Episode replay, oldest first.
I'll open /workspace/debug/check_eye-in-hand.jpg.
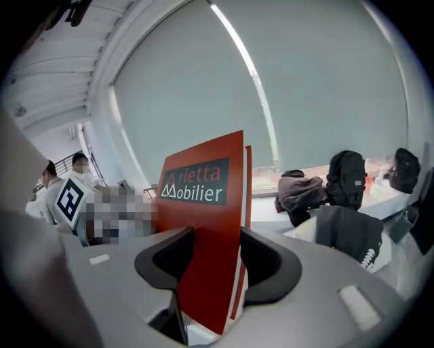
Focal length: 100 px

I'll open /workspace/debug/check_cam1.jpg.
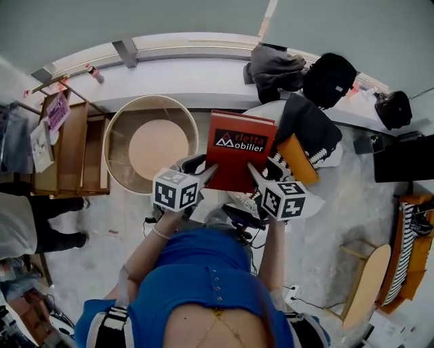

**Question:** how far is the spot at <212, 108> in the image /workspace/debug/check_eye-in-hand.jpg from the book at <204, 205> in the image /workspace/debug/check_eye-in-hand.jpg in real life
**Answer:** They're about 78cm apart.

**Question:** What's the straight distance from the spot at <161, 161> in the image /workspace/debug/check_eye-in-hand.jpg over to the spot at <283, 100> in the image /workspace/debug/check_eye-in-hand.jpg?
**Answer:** Somewhere around 129cm.

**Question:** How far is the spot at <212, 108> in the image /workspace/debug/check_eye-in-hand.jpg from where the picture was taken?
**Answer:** Looks like 69cm.

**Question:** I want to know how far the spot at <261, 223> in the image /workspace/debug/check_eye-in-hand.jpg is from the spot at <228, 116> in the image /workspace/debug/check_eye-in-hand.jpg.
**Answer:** I'd say 85cm.

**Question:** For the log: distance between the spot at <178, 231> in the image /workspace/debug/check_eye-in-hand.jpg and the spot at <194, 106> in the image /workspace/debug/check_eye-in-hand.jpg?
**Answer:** Best guess: 89cm.

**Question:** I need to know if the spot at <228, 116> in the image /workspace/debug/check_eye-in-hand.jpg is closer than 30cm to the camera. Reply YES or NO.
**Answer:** NO.

